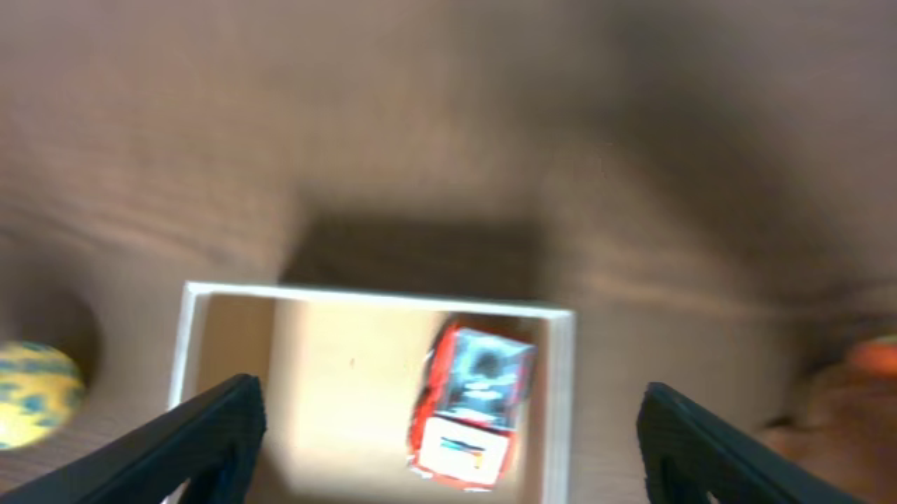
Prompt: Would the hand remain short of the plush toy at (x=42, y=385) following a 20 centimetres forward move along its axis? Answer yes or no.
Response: no

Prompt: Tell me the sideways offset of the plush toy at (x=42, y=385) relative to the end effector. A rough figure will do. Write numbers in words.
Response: twenty-five centimetres to the left

